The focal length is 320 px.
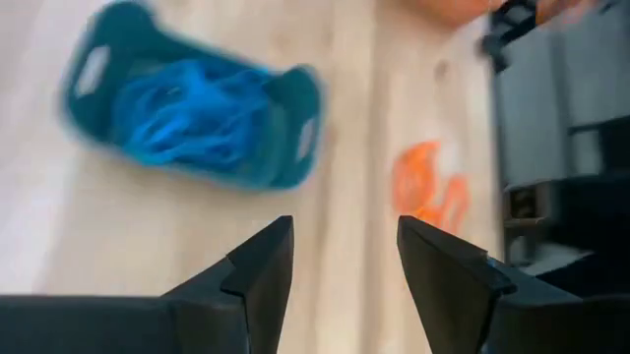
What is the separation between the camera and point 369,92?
341mm

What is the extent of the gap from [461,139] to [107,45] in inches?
14.05

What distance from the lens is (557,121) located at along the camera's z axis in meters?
1.954

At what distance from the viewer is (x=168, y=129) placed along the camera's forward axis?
8.32 inches

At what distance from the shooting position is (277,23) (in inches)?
12.32

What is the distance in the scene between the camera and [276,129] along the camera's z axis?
0.284 metres

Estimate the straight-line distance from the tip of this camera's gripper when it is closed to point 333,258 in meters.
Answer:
0.182

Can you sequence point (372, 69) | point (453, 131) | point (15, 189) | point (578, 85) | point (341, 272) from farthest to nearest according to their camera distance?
point (578, 85)
point (453, 131)
point (372, 69)
point (341, 272)
point (15, 189)

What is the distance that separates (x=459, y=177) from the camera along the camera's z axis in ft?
1.202

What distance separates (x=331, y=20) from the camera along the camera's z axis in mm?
341

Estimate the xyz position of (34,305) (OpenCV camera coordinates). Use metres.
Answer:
(-0.031, 0.014, 0.035)

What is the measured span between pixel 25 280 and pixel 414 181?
32.3 cm

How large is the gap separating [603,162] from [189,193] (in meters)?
2.445

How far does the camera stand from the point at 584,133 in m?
2.040

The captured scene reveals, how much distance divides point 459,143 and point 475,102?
0.070 meters

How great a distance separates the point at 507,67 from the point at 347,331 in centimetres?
41.5

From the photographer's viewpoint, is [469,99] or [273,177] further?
[469,99]

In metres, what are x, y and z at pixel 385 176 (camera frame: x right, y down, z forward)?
(0.069, -0.004, 0.326)

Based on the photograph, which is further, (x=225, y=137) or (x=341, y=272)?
(x=341, y=272)

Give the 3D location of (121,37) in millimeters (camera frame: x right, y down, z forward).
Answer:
(-131, -95, 210)

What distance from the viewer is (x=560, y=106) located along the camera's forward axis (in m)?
2.004

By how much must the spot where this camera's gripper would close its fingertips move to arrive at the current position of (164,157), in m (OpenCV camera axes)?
(-0.101, -0.032, 0.080)

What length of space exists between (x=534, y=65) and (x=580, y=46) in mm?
647

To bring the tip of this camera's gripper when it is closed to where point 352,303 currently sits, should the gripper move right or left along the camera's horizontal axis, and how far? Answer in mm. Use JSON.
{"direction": "right", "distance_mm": 21}

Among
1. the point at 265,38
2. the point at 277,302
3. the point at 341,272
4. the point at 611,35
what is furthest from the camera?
the point at 611,35

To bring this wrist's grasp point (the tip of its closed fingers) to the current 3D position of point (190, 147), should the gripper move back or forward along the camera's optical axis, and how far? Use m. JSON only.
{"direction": "forward", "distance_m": 0.107}
